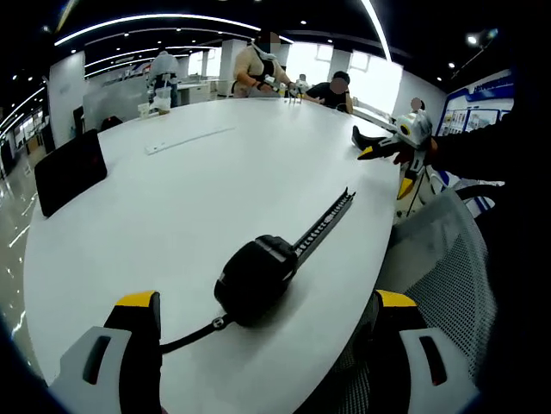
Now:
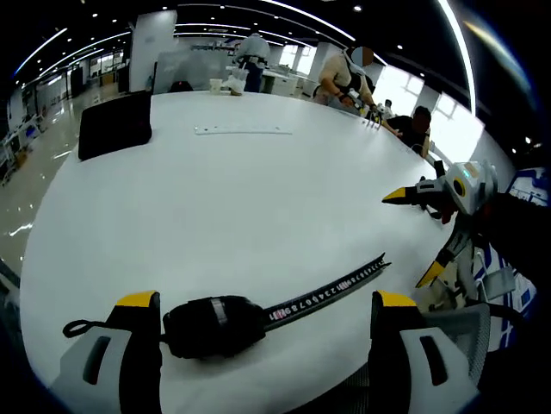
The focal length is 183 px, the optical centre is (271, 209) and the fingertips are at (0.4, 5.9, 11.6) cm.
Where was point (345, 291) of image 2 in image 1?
[332, 222]
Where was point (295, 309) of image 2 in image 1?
[304, 246]
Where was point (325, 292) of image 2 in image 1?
[318, 228]
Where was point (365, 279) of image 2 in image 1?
[342, 209]
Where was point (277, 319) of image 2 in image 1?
[296, 259]
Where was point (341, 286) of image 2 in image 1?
[327, 220]
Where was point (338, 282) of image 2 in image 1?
[323, 217]
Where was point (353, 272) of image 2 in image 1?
[330, 207]
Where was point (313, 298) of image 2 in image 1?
[312, 235]
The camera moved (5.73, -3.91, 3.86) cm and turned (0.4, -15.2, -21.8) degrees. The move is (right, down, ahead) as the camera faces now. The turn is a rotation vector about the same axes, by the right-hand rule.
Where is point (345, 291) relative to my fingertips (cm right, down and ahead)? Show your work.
Same point in image 1: (332, 222)
Lens distortion: too large to triangulate
Depth by eye: about 22.0 cm
Right of the camera: about 10.3 cm
Down from the camera: about 11.2 cm
From the fingertips = (right, down, depth) - fingertips = (10.3, 11.2, 22.0) - (0.4, 5.9, 11.6) = (9.9, 5.3, 10.4) cm
Is that point where the fingertips would close? no
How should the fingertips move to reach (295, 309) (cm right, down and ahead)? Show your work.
Same point in image 1: (304, 246)
Lens distortion: large, but it has little effect on this depth
Without the rotation = (304, 246) rotated by (-0.4, 15.2, 21.8) degrees = (338, 270)
Parallax in x = 338 - 295 = 43 px
Pixels from centre = 338 - 271 = 67 px
Depth = (focal length * move right - pixels from centre * move ahead) / parallax = (183 * 5.73 - 67 * 3.86) / 43 = (1048.59 - 258.62) / 43 = 789.97 / 43 = 18.4 cm
Right of the camera: about 2.7 cm
Down from the camera: about 11.2 cm
From the fingertips = (right, down, depth) - fingertips = (2.7, 11.2, 18.4) - (0.4, 5.9, 11.6) = (2.3, 5.3, 6.8) cm
Is that point where the fingertips would close? no
